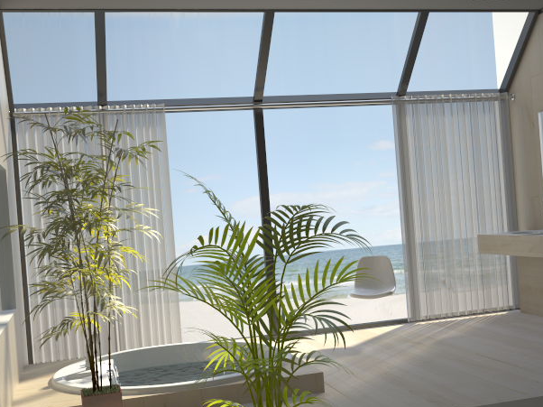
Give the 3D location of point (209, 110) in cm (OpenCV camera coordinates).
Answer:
(-54, -81, 700)

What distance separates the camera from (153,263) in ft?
22.1

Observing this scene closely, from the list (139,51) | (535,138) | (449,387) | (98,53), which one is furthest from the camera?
(139,51)

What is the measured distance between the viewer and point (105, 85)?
6621mm

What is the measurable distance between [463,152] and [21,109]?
394 centimetres

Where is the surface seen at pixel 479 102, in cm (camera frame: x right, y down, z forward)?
(198, -96, 752)

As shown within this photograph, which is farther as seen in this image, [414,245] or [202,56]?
[202,56]

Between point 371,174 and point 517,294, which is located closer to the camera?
point 517,294

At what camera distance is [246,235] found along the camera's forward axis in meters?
3.13

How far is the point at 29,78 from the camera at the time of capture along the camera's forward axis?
16221 millimetres

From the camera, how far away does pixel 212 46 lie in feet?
57.2

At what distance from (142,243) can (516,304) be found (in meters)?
3.59

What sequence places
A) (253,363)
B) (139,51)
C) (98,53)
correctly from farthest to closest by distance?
(139,51) > (98,53) > (253,363)

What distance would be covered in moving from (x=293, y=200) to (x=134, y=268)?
1101 cm

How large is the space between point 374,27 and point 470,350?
12.8 meters

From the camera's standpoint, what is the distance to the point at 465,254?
24.3 feet

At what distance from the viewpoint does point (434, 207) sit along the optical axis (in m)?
7.33

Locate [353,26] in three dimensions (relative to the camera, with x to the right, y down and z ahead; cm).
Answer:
(181, -391, 1764)

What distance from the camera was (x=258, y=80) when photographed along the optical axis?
6.93m

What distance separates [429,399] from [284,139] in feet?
43.7

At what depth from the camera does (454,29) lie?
17509 millimetres

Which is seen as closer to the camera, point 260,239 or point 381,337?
point 381,337

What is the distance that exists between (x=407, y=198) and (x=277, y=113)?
34.3ft
